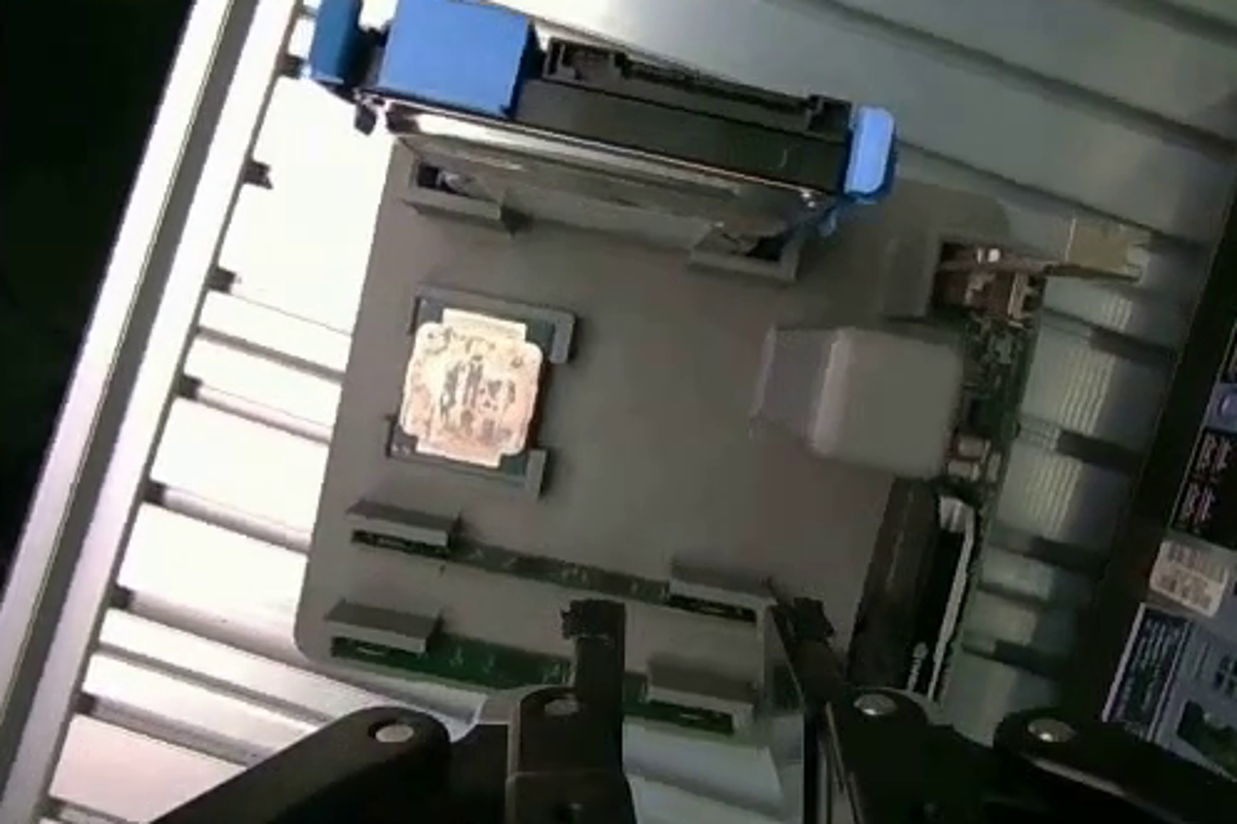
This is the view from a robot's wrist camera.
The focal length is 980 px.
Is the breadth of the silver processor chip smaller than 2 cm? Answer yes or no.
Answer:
No
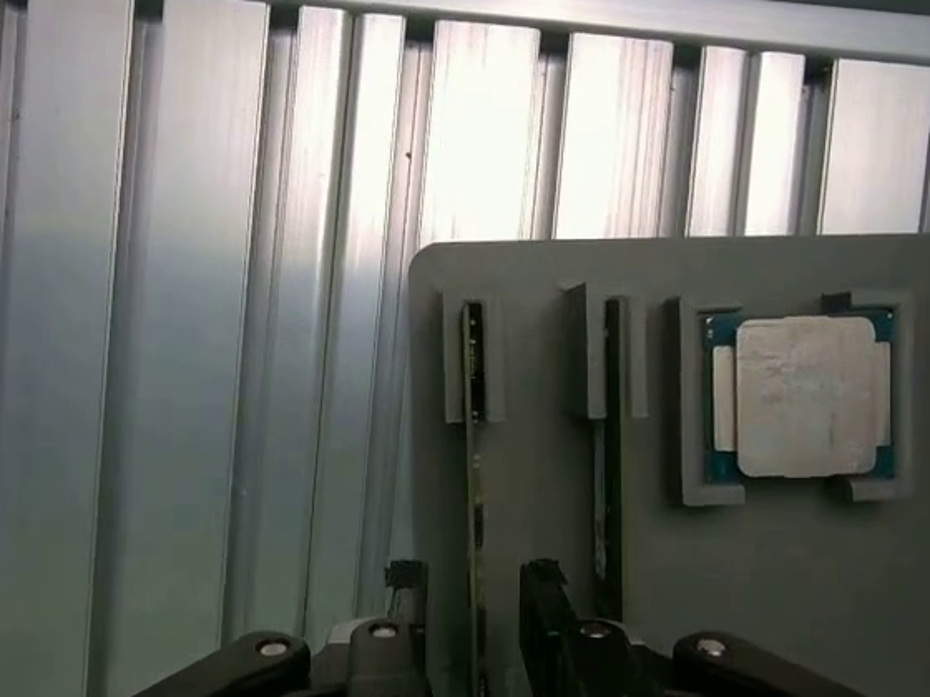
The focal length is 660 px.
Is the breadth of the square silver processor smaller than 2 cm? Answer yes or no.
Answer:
No
